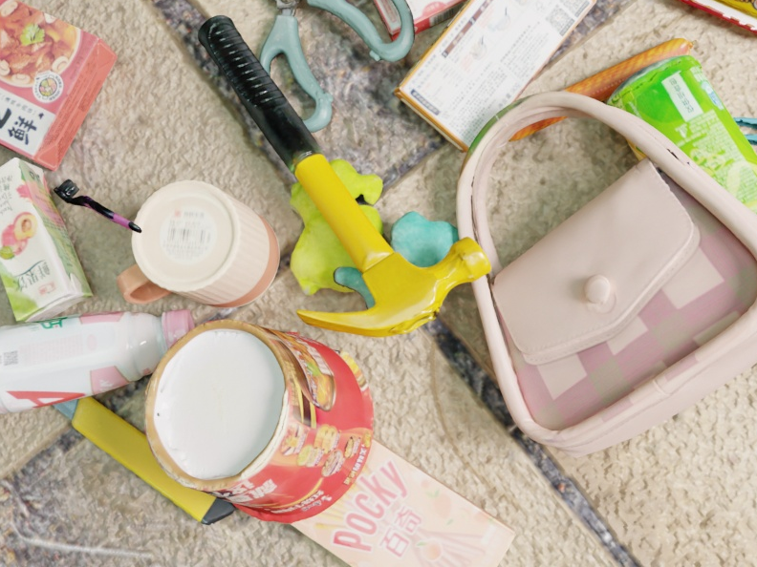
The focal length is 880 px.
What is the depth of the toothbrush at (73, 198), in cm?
65.0
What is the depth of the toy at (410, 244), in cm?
64.7
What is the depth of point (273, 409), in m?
0.544
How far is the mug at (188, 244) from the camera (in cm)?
64.4
